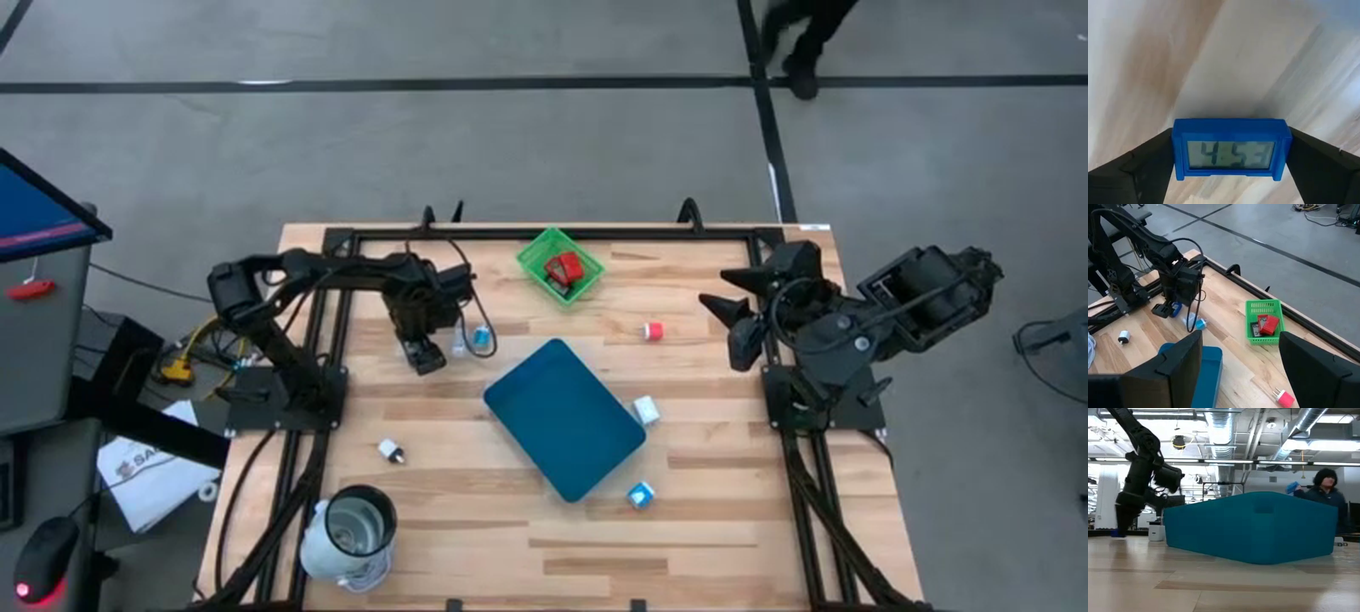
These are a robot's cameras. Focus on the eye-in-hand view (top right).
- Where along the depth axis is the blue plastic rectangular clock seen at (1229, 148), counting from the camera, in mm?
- 95 millimetres
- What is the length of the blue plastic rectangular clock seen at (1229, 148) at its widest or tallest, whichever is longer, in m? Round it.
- 0.06 metres
